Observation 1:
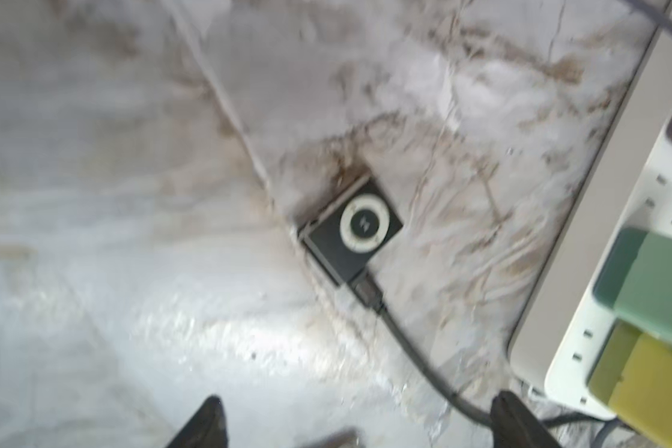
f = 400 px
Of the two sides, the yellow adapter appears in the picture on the right.
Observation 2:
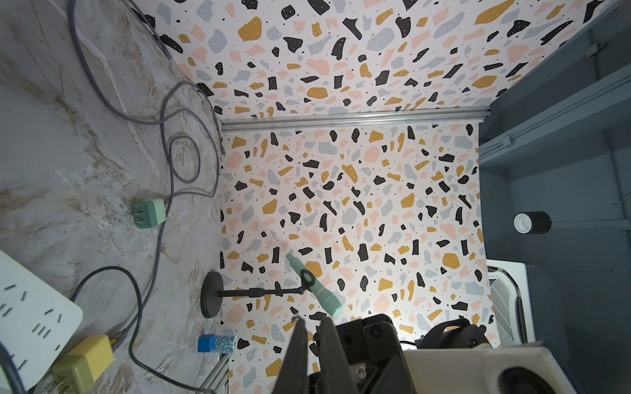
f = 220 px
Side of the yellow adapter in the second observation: left.
